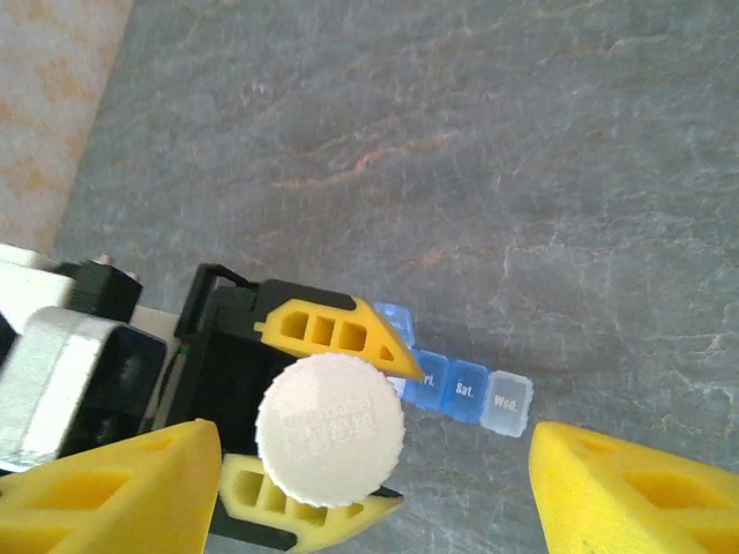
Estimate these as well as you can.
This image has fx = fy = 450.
Q: The spot at (397, 50) or the ribbed cap near (329, 431): which one is nearer the camera? Return JSON.
A: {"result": "ribbed cap near (329, 431)"}
Q: Quick one: the spot at (268, 254) nearer the lens than the spot at (28, 208)? Return JSON.
A: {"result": true}
Q: Need depth of the spot at (487, 322) from the camera. Report lengths in mm. Return JSON.
A: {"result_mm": 338}
